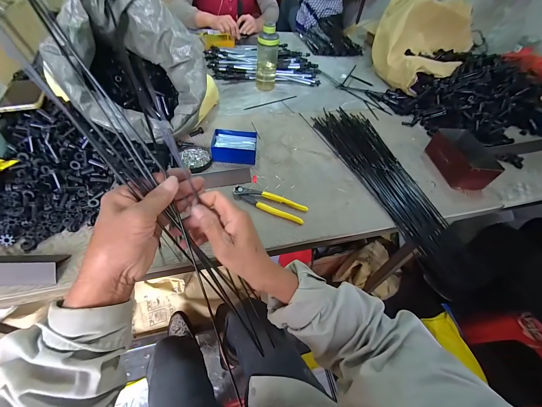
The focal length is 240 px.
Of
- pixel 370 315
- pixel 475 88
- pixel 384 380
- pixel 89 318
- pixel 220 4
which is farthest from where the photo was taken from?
pixel 220 4

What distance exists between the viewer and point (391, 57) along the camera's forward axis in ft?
3.393

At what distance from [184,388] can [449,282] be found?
3.374ft

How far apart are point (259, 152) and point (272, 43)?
418 mm

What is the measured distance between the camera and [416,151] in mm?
720

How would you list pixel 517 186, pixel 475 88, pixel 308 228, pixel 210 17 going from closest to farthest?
pixel 308 228, pixel 517 186, pixel 475 88, pixel 210 17

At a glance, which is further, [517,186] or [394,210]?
[517,186]

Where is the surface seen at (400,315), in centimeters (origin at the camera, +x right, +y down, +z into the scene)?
(17.4, 15.0, 31.8)

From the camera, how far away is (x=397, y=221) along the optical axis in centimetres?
53.1

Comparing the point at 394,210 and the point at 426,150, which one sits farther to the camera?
the point at 426,150

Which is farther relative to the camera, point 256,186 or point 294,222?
point 256,186

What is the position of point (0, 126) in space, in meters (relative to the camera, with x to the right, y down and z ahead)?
(-0.595, -0.170, 0.521)

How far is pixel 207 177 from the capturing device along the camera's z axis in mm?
560

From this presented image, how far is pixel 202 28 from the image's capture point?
1151mm

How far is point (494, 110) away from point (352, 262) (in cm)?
85.5

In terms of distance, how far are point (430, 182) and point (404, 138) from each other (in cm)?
17.6

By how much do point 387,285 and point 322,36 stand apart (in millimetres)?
1318

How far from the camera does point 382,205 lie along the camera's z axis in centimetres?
55.7

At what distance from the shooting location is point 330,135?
0.723 metres

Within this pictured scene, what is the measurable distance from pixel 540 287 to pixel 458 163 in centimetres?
48.9

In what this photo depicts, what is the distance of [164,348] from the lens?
0.534 m

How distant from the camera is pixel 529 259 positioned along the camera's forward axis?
0.753m

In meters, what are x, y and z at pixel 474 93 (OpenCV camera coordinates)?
(0.819, -0.442, 0.955)
